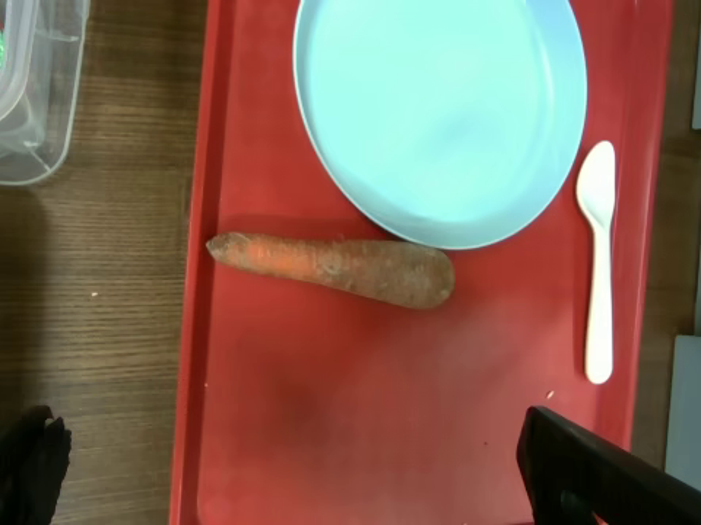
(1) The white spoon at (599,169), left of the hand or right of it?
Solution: right
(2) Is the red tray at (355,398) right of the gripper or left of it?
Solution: right
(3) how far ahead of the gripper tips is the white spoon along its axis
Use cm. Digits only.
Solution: 22.7
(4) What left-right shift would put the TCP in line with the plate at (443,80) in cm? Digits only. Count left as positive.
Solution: -8.7
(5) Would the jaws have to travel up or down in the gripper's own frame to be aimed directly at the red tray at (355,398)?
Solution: down
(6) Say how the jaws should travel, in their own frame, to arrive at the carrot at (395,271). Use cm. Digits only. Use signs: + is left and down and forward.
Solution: [-5.2, 3.7, 14.3]
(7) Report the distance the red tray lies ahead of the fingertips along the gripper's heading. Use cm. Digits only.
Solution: 13.7
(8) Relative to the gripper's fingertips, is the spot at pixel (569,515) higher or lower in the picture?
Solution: lower
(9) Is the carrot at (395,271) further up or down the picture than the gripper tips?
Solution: up
